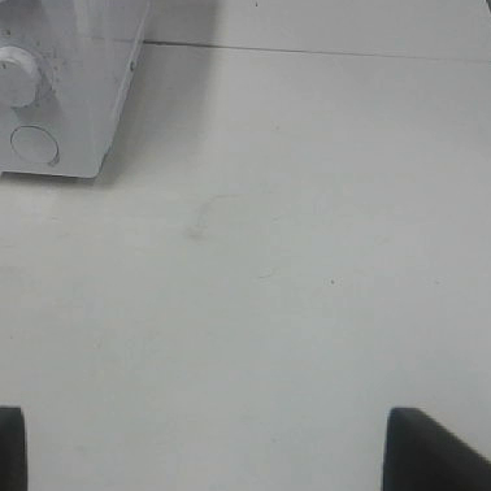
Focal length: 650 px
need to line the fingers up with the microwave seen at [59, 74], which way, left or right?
Going by the photo, left.
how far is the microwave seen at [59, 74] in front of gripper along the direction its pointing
Still 377 mm.
